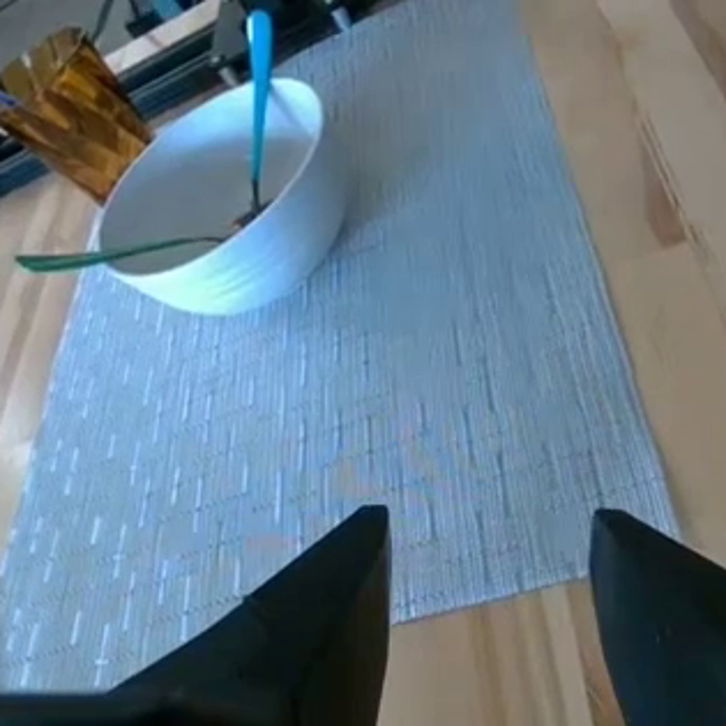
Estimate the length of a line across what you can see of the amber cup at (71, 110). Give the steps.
Physical size ~ 8.2 cm
Edges: (37, 154), (106, 68)
Size in pixels = sqrt((106 - 37)**2 + (154 - 68)**2) = 110 px
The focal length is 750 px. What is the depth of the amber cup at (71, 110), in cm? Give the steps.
Distance from the camera = focal length * physical size / size in pixels = 750 * 8.2 / 110 = 55.9 cm
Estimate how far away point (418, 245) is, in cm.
43.5
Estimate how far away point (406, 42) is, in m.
0.57
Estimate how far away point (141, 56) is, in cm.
76.0
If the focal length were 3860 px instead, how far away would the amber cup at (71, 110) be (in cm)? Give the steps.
Distance from the camera = focal length * physical size / size in pixels = 3860 * 8.2 / 110 = 287.7 cm
